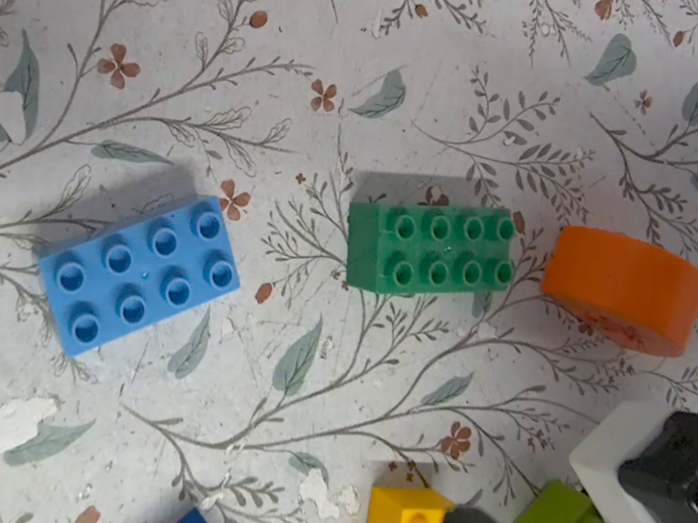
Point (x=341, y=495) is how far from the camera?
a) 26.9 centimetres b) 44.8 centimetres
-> a) 26.9 centimetres
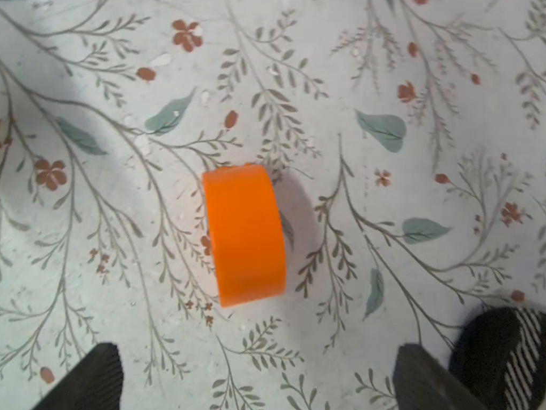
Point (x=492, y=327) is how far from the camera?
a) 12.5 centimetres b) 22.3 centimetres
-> b) 22.3 centimetres
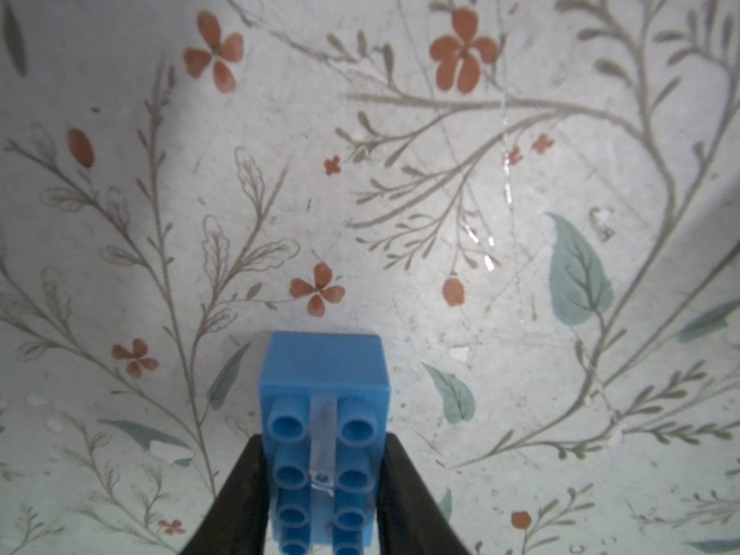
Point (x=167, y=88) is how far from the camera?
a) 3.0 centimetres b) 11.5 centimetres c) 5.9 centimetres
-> c) 5.9 centimetres
